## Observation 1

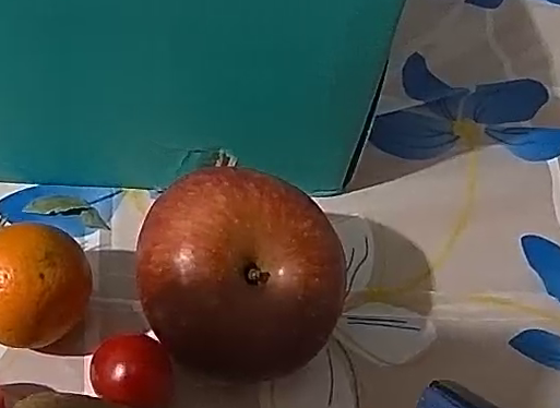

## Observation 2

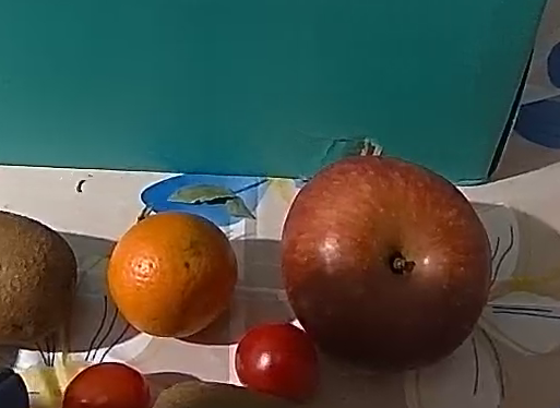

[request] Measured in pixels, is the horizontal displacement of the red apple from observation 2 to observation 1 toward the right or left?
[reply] left
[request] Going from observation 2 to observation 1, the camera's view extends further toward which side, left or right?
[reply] right
